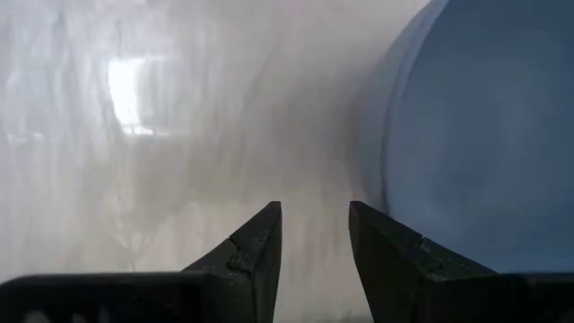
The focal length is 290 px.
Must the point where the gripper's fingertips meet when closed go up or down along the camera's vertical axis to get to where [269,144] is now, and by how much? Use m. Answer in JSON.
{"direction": "up", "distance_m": 0.031}

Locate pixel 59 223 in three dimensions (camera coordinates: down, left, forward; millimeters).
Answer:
(32, 123, 153)

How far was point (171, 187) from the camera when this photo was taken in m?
0.167

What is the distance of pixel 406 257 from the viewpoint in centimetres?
6.5

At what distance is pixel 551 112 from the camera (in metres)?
0.158

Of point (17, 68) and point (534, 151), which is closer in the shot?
point (17, 68)

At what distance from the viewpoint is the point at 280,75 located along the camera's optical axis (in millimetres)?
173

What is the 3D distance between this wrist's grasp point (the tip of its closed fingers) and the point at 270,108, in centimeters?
8.7

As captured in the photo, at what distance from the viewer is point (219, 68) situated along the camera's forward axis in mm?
163

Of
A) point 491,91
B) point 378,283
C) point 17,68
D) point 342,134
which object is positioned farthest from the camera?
point 342,134

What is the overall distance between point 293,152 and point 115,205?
10.7 centimetres

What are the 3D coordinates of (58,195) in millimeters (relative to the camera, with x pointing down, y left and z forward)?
(16, 121, 151)

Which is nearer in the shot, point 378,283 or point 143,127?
point 378,283

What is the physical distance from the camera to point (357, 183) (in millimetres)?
204

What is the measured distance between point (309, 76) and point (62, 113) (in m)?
0.135

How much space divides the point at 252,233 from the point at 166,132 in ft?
0.353

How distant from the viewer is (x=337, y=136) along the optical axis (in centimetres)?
19.3

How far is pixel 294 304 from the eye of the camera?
205 millimetres

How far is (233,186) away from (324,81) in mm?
86

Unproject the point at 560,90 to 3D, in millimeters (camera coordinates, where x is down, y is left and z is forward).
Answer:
(-40, -145, 154)

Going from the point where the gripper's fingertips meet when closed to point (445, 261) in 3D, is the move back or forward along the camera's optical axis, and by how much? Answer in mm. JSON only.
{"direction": "back", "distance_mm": 47}

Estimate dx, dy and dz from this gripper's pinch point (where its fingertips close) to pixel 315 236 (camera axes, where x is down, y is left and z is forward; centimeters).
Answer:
(3.1, -0.8, 9.2)

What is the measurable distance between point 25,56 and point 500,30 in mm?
230

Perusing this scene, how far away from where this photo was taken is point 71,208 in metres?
0.154

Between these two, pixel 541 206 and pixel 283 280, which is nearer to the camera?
pixel 541 206

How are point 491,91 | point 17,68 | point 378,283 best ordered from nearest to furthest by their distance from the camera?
point 378,283
point 17,68
point 491,91
